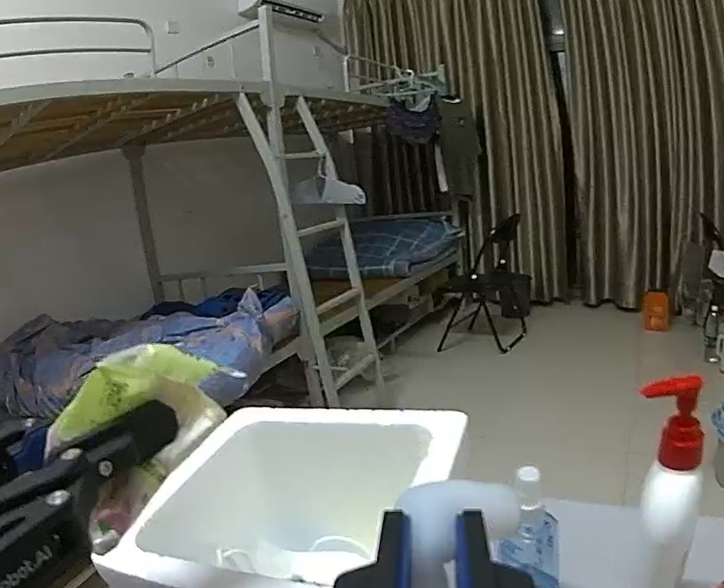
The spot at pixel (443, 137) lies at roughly 3.35 m from the camera.
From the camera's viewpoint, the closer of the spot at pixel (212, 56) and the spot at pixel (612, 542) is the spot at pixel (612, 542).
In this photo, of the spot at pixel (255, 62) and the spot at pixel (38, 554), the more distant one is the spot at pixel (255, 62).
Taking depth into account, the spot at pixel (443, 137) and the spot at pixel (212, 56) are 1.59 m apart.
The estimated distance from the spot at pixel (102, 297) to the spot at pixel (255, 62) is 1.87 m.
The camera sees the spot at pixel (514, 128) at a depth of 3.51 m.
